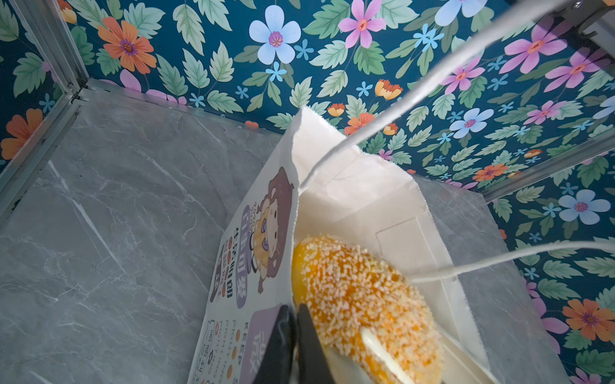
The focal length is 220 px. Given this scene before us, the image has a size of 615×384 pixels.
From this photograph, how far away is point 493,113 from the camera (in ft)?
1.653

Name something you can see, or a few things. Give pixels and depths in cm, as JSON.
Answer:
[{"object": "speckled oval bun", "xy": [362, 299], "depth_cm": 10.1}]

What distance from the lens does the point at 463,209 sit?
66.6 centimetres

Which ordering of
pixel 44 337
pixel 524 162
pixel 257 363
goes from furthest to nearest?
1. pixel 524 162
2. pixel 44 337
3. pixel 257 363

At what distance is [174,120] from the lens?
43.7 centimetres

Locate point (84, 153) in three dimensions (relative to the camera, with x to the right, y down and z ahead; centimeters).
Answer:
(-34.3, -6.3, 34.8)

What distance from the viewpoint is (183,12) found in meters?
0.344

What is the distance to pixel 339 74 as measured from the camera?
1.399 feet

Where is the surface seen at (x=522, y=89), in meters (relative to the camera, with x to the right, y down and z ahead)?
(0.480, -0.207, 0.451)

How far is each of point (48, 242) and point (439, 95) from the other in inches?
28.19

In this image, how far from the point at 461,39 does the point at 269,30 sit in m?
0.336

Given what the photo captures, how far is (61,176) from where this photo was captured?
32.2 cm

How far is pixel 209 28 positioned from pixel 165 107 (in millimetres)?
175

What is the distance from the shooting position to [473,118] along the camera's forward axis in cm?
51.3

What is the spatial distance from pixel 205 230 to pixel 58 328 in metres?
0.193

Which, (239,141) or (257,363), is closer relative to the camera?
(257,363)

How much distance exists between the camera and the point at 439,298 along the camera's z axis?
15.4 cm

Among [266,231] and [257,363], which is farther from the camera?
[266,231]
